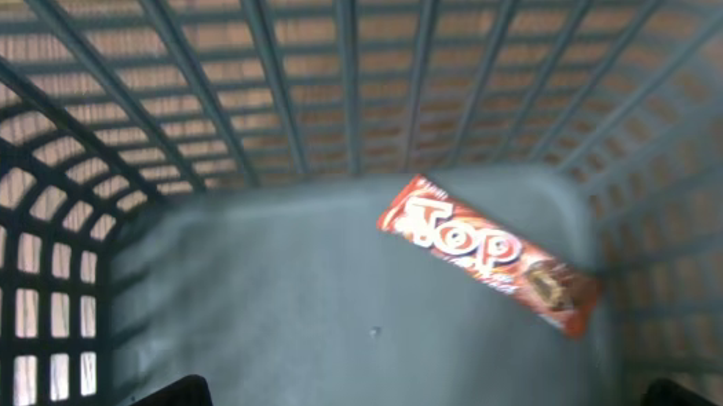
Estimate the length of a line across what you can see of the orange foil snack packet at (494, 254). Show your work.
True size ≈ 16.9 cm
Edge pixels: (396, 199), (591, 309)
Apparent size = sqrt((591 - 396)^2 + (309 - 199)^2) = 224 px
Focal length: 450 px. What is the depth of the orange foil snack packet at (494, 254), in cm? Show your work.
Depth = focal length * true size / apparent size = 450 * 16.9 / 224 = 34.0 cm
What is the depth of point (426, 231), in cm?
32.9
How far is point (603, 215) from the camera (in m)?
0.34
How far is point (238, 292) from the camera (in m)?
0.32
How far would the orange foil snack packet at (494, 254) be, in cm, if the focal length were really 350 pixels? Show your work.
Depth = focal length * true size / apparent size = 350 * 16.9 / 224 = 26.4 cm
